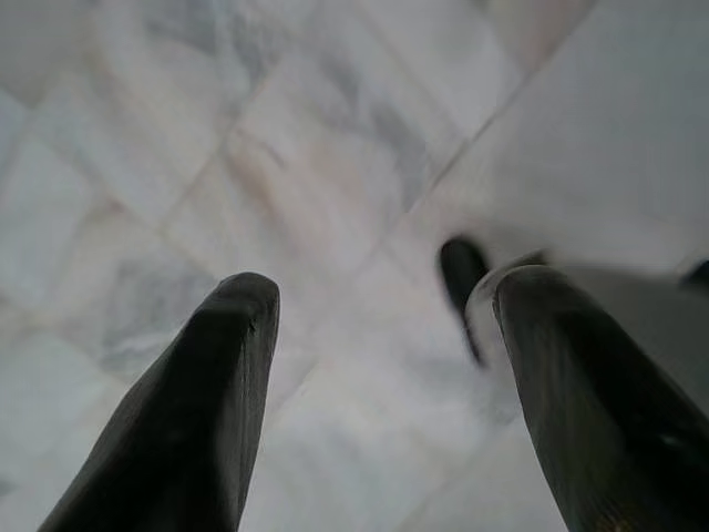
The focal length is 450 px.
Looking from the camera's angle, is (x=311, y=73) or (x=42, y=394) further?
(x=42, y=394)

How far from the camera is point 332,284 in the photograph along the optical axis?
654mm

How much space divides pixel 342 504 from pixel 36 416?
575 mm

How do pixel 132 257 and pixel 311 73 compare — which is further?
pixel 132 257

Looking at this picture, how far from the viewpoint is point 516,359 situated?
3.64 inches

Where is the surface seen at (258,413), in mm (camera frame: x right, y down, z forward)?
(-20, 28, 86)

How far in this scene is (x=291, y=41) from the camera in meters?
0.617

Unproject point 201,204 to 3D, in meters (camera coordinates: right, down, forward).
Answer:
(-0.237, -0.093, 0.663)

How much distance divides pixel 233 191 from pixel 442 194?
30.0cm

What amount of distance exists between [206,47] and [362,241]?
35.2 cm

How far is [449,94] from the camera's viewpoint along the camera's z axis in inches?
23.68

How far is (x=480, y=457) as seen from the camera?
663 mm

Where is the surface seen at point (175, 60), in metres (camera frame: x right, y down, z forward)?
(-0.267, -0.296, 0.640)

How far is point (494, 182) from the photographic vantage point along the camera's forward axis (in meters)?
0.608

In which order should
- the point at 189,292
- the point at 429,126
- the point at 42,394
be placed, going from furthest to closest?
1. the point at 42,394
2. the point at 189,292
3. the point at 429,126

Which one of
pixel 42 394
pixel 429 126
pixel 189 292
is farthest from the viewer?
pixel 42 394

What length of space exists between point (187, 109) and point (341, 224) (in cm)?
27.9

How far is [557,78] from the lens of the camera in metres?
0.584

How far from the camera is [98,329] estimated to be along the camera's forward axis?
0.725 metres

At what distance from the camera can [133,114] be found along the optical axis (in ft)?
2.163

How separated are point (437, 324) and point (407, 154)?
0.789 feet

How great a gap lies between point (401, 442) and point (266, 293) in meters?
0.642

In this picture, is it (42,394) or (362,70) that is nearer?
(362,70)
